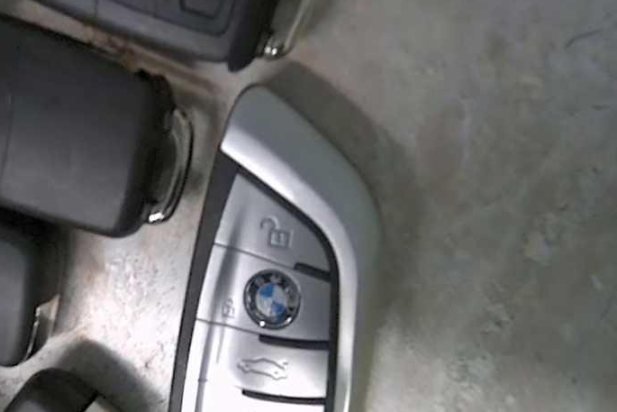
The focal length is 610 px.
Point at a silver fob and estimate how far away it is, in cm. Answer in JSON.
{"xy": [270, 371], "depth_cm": 12.3}
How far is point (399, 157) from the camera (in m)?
0.122
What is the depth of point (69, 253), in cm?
14.2
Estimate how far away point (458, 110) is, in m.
0.118
